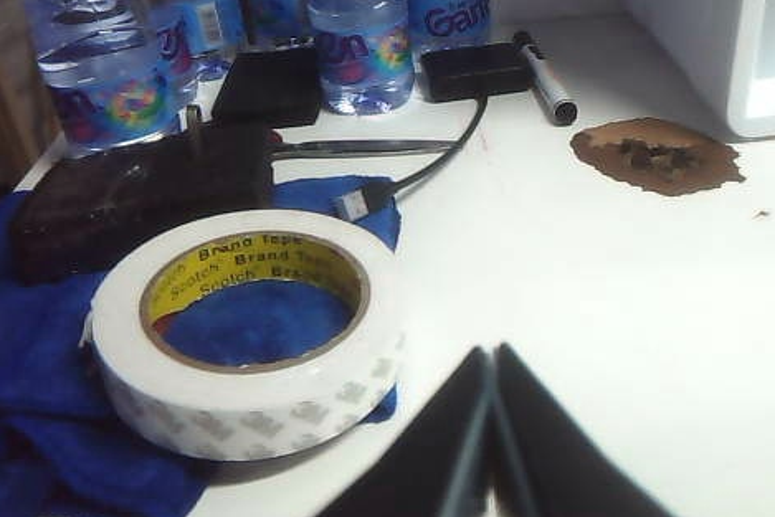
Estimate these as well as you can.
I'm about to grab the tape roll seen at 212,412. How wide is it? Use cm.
11.8

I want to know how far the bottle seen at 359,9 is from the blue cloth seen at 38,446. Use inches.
12.9

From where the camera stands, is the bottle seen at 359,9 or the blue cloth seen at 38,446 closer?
blue cloth

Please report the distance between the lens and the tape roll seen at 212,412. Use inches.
10.7

